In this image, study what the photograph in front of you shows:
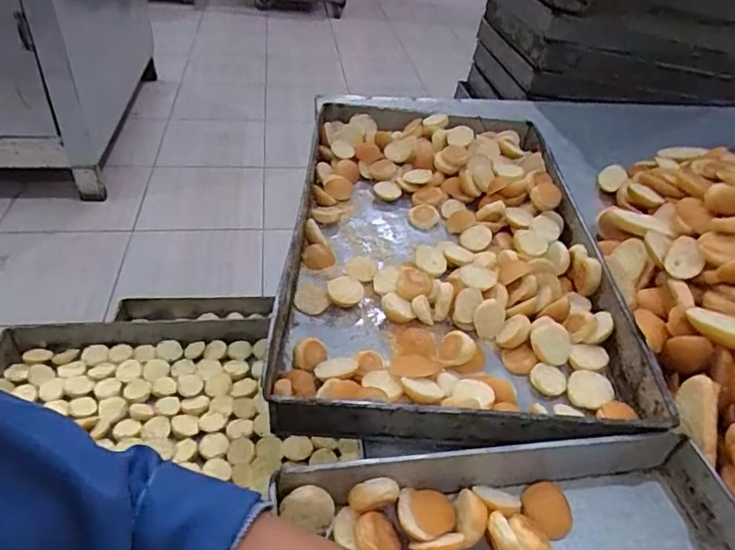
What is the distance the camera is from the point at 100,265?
63.59 inches

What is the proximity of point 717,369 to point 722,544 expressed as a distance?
0.504 ft

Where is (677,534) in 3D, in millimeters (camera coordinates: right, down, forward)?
(262, 219, 463)

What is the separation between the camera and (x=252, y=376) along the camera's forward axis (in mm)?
902

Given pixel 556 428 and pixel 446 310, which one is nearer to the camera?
pixel 556 428

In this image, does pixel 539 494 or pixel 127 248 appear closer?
pixel 539 494

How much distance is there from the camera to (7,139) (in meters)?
1.640

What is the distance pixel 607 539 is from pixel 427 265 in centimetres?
33.9

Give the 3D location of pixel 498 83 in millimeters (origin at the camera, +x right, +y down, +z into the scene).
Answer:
(312, -459, 1313)

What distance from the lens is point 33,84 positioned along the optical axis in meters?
1.660

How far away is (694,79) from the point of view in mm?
1154

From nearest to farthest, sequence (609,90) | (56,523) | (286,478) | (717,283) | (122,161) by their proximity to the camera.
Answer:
(56,523) → (286,478) → (717,283) → (609,90) → (122,161)

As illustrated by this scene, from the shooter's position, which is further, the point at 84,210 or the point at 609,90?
the point at 84,210

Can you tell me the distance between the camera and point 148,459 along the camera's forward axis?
0.331 meters

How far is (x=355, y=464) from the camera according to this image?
431 mm

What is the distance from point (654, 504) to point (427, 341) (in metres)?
0.253

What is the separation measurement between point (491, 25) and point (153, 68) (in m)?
1.744

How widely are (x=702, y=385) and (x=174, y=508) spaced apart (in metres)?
0.443

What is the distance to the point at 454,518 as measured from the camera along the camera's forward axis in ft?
1.436

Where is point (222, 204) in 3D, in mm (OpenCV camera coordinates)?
(-460, -223, 1744)

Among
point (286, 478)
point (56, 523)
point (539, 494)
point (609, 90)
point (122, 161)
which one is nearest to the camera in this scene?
point (56, 523)

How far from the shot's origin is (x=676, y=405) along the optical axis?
19.53 inches

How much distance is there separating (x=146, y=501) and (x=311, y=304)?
13.02 inches
